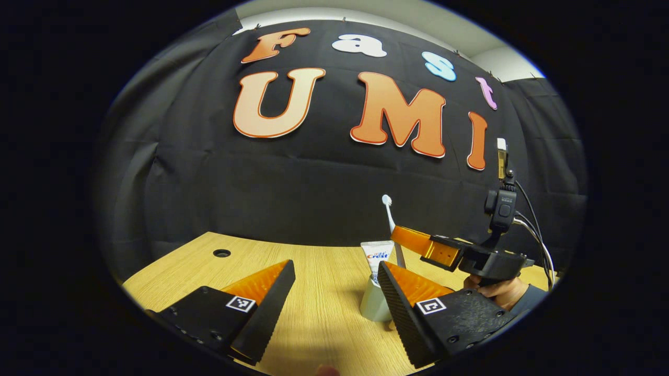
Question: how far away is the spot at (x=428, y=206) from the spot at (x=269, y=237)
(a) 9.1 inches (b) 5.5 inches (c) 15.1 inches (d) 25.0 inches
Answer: (d)

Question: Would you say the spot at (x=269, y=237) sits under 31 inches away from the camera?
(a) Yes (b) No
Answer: (a)

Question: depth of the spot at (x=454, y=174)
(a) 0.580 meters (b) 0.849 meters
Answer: (a)

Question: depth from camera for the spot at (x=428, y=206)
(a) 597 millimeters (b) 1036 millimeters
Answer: (a)

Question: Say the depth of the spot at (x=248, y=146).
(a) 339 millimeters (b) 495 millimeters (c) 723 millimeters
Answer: (b)

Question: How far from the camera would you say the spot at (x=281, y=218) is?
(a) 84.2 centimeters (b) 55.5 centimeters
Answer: (b)

